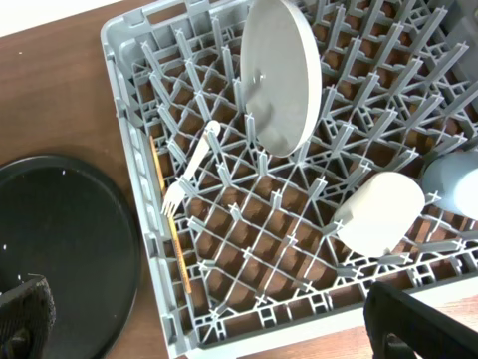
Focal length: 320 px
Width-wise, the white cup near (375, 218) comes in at 7 cm.
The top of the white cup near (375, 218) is 11 cm above the tabletop.
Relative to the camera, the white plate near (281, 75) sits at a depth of 38 cm.
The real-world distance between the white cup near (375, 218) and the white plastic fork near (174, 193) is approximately 25 cm.
